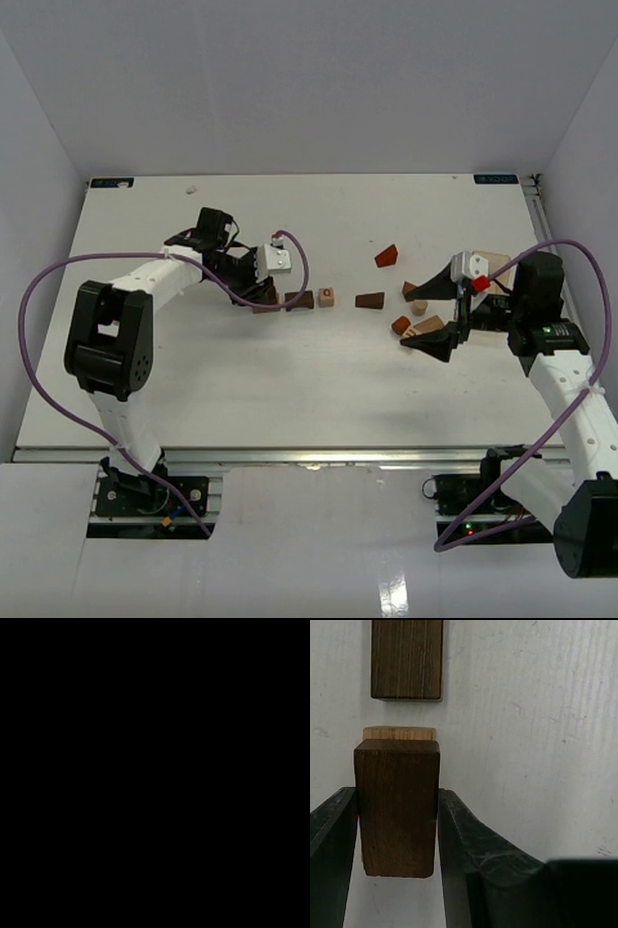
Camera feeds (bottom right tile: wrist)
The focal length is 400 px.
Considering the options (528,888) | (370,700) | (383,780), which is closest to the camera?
(528,888)

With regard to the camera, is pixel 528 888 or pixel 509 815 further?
pixel 509 815

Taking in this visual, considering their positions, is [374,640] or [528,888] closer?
[528,888]

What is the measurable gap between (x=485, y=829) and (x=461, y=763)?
0.094 m

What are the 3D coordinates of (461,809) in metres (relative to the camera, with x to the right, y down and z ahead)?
(-0.001, 0.011, 0.120)

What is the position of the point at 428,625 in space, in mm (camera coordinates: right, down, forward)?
(-15, -61, 158)

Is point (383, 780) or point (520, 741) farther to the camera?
point (520, 741)

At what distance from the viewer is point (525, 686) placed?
0.192 meters

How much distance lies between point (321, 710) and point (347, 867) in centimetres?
9.6

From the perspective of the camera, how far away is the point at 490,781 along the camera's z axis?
19.7cm

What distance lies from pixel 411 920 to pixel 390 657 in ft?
0.435

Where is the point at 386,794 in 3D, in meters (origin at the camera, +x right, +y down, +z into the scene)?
(-0.028, 0.008, 0.144)

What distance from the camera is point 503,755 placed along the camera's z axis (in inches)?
7.71

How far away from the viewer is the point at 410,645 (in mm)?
159

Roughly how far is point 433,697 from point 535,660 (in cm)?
5.8

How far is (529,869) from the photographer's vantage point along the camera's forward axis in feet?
0.256

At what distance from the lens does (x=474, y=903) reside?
0.064 metres

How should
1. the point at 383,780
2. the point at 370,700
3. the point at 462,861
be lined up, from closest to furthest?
the point at 462,861 < the point at 383,780 < the point at 370,700

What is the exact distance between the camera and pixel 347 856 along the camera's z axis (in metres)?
0.126

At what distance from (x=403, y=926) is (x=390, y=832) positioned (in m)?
0.077

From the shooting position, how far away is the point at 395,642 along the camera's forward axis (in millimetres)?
158

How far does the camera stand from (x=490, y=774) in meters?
0.197

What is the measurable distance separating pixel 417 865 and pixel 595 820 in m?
0.091
